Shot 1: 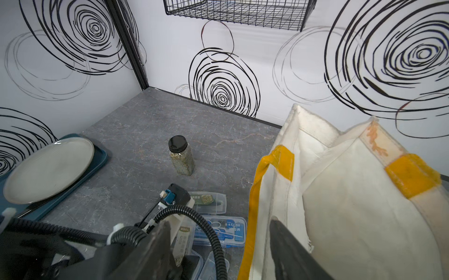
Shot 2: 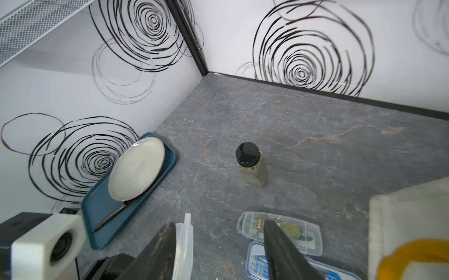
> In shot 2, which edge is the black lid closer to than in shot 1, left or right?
right
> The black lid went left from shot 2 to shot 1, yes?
yes
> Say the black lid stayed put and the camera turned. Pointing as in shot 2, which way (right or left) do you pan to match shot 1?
right
